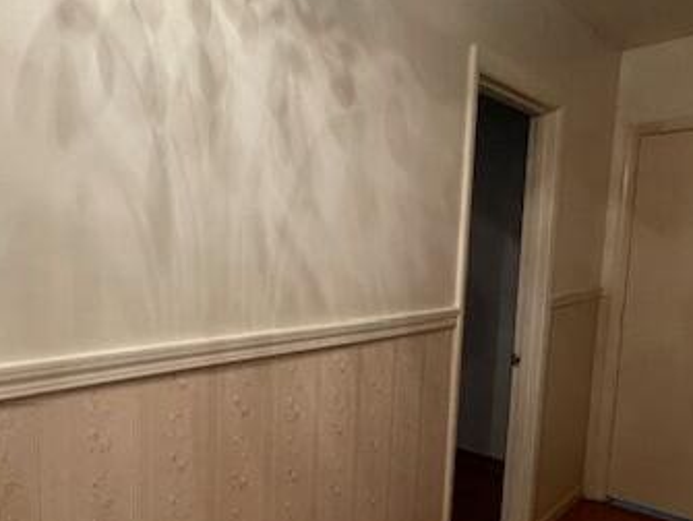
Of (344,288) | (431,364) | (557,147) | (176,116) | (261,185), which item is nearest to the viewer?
(176,116)

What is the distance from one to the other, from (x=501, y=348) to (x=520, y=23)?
203cm

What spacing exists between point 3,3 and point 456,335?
1.59 meters

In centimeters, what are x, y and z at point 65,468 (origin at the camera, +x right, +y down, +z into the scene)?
(-47, 35, 85)

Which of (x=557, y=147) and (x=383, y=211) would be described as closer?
(x=383, y=211)

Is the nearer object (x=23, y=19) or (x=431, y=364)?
(x=23, y=19)

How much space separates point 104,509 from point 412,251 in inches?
44.5

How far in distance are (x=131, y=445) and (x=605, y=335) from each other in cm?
283

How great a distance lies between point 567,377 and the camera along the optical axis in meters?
2.96

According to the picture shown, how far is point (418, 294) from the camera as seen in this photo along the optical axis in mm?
1782

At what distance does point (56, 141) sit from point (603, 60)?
2.78 meters

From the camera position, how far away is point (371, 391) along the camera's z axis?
5.21ft

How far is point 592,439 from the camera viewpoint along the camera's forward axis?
324 cm

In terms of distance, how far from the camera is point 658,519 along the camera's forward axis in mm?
3108

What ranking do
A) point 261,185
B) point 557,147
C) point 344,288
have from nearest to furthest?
point 261,185, point 344,288, point 557,147

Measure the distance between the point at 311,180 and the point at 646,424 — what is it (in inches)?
101

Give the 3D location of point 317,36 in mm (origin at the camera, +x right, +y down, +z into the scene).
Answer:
(-82, -505, 1370)

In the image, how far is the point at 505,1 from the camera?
214cm

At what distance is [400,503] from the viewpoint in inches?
69.2

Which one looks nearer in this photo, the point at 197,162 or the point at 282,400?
the point at 197,162

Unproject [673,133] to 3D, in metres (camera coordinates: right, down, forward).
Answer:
(1.47, -0.57, 3.13)

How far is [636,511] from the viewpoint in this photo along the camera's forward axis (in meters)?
3.16

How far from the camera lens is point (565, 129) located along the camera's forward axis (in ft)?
8.82
